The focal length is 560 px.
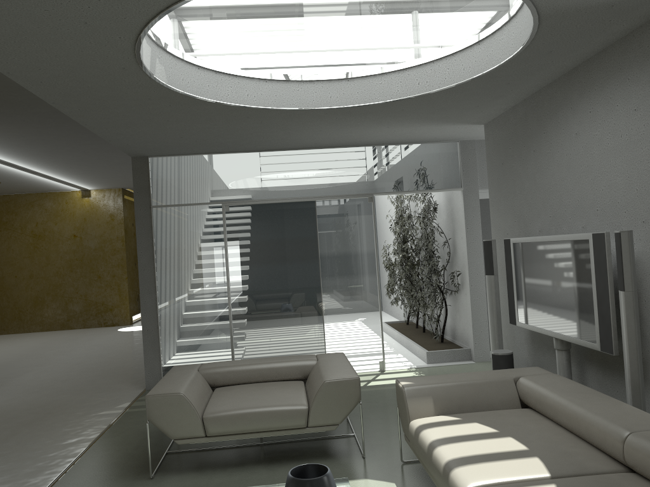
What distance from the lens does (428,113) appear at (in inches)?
209

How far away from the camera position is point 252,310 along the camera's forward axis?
6.57 meters

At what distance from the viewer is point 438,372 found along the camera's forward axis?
6398mm

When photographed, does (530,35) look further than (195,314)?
No

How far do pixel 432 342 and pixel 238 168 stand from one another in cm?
353

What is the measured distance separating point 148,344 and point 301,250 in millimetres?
2083

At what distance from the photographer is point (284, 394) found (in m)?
4.16

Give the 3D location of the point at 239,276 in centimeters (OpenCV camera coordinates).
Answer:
(-100, 39, 656)

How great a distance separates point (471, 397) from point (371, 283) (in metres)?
3.21

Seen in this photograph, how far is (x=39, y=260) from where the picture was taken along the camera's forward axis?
1331 cm

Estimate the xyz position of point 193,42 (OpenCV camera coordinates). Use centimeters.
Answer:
(-91, -140, 392)

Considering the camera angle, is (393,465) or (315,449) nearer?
(393,465)

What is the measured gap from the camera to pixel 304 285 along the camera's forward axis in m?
6.62

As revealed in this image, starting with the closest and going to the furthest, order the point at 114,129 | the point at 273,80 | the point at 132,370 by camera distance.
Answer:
the point at 273,80 → the point at 114,129 → the point at 132,370

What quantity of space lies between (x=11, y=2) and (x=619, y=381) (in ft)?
13.9

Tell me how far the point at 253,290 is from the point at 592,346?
3851mm

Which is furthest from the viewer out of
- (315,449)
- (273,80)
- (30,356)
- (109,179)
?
(109,179)

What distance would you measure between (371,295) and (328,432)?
2.37 meters

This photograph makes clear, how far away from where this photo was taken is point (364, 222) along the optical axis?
6690 mm

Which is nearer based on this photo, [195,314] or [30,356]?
[195,314]

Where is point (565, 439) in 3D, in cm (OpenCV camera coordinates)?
(123, 100, 287)

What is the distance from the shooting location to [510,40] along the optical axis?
12.4 feet

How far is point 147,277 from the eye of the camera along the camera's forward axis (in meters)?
6.52
